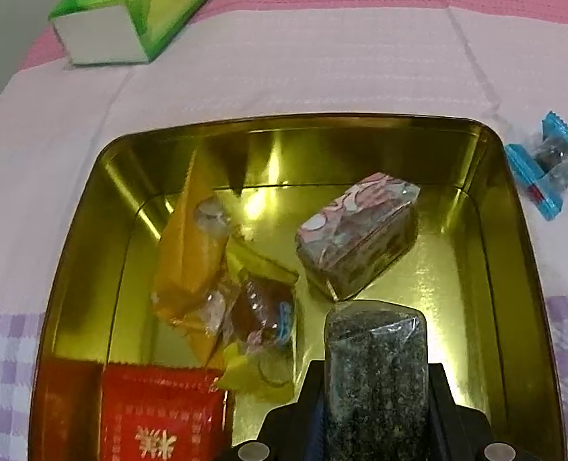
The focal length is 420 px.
Depth to pixel (375, 140), please. Give it in centimeters. Digits only. -> 16.8
What's the additional depth of pixel (192, 9) compared with pixel (318, 264), in centimeters? Digits only. -> 16.3
Which object has the greater depth, pixel (55, 358) or pixel (62, 232)? -> pixel (62, 232)
depth check: pixel (441, 235) beyond pixel (414, 15)? Answer yes or no. -> No
How distant is pixel (375, 140) from pixel (318, 264), in centimeters? Digits only. -> 5.9
Taking depth into account, what's the distance between pixel (192, 9) and pixel (62, 232), in centimeters? Digits only. -> 21.3
